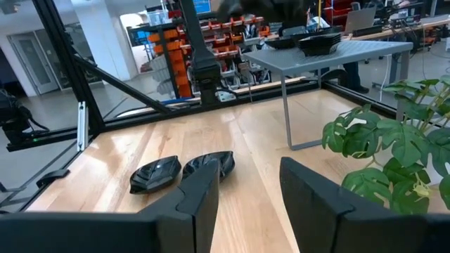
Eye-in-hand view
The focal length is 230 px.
[request] If the camera stays put, does the small green potted plant need to go right or left to end up horizontally centred?
[reply] Left
[request] Which way across the photo must the small green potted plant be dragged so that it reaches the glossy black teardrop-shaped mini plate at (x=153, y=176)? Answer right or left.
[reply] Left
[request] So to get the small green potted plant to the glossy black teardrop-shaped mini plate at (x=153, y=176), are we moving it closer to the camera or farther from the camera?
[reply] Farther
